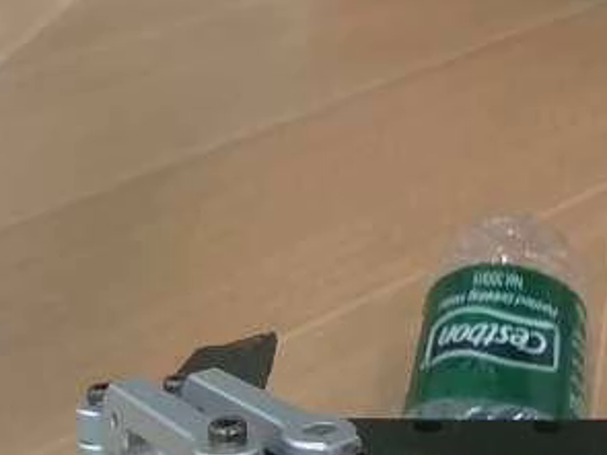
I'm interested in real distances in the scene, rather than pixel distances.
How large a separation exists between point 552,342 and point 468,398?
34mm

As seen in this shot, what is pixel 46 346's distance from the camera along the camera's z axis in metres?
0.37

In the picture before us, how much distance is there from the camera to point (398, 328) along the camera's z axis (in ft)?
1.12

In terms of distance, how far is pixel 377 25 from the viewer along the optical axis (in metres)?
0.51

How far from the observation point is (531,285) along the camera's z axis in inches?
9.47

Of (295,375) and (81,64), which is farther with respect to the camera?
(81,64)

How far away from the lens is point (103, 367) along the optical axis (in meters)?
0.35

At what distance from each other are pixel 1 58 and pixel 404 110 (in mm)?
276

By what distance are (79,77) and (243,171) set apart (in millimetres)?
154

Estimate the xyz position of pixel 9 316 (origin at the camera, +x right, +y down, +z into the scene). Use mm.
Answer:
(-129, 38, 386)

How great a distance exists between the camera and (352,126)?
0.44 metres

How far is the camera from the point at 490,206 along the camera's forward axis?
0.38 meters

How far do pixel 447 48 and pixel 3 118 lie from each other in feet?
0.87

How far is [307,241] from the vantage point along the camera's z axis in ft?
1.27

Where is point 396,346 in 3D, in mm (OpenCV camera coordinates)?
(39, 49, 335)

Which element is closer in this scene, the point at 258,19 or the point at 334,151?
the point at 334,151

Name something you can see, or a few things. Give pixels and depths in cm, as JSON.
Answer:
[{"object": "label", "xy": [501, 332], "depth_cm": 22.7}]

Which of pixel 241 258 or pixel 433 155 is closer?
pixel 241 258
